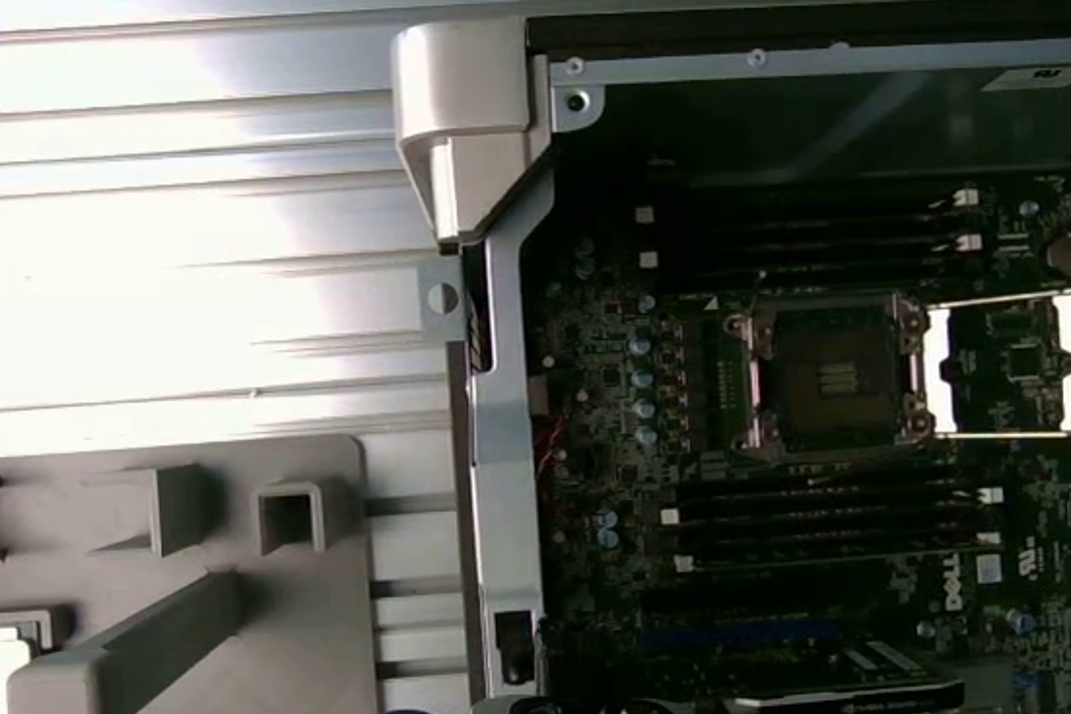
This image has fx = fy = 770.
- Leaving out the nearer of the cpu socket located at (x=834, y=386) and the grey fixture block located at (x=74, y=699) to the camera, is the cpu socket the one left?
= yes
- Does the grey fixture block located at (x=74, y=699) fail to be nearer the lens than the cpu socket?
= no
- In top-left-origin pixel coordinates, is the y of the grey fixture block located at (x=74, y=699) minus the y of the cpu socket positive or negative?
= positive
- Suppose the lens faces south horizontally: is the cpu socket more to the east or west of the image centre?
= west
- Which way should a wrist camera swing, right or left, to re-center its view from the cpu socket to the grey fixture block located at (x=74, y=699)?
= left
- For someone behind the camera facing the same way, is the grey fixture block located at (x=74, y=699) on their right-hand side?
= no
